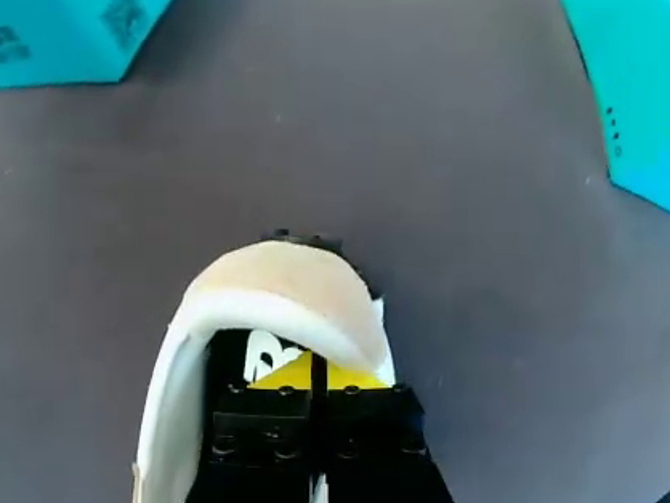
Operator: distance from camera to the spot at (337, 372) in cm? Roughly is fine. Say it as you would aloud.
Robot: nine centimetres
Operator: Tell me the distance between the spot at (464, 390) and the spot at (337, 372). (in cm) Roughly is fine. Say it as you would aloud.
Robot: thirteen centimetres
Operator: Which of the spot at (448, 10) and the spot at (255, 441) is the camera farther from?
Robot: the spot at (448, 10)
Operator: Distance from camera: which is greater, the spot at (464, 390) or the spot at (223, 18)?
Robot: the spot at (223, 18)
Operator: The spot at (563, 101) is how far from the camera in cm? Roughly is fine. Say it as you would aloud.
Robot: twenty-two centimetres
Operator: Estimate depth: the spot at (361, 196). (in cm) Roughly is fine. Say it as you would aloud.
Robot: twenty centimetres
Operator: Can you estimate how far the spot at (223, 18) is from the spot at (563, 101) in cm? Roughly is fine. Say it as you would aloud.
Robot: thirty centimetres
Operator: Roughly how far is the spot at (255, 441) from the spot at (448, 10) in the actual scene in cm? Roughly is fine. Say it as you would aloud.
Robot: thirty-three centimetres
